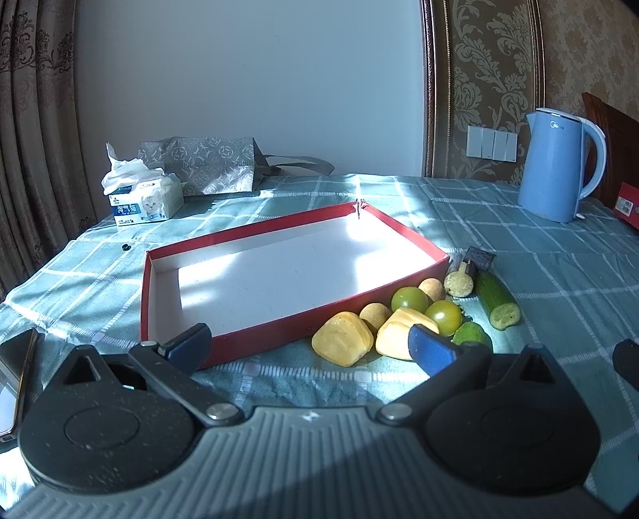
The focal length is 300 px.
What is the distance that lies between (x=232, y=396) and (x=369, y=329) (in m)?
0.122

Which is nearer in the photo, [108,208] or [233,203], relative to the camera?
[233,203]

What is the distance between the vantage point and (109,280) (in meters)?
0.346

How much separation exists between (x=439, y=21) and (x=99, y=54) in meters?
1.157

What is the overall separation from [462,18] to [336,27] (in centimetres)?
36.3

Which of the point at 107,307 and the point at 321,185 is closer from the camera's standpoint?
the point at 107,307

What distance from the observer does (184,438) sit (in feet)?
0.158

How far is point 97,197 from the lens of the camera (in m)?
1.000

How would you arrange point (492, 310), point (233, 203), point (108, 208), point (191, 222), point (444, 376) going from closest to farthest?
point (444, 376) < point (492, 310) < point (191, 222) < point (233, 203) < point (108, 208)

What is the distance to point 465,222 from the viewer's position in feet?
1.515

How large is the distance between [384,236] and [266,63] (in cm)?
67.3

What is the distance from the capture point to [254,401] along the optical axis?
7.79 inches

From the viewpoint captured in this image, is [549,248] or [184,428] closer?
[184,428]

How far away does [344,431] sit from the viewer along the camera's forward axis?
54 mm

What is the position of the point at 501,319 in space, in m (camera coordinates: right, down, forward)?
(0.186, 0.064, 0.241)

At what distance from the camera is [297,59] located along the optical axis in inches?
28.70

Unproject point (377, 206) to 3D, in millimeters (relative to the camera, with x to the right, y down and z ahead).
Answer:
(124, -87, 534)

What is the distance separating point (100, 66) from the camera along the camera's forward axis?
2.426 ft

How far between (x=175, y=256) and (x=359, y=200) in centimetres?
27.9

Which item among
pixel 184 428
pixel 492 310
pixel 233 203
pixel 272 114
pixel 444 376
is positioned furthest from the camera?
pixel 272 114

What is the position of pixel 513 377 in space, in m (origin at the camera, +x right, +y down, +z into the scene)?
(0.058, 0.035, 0.065)

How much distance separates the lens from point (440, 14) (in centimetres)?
54.1

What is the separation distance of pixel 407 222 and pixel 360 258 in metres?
0.152
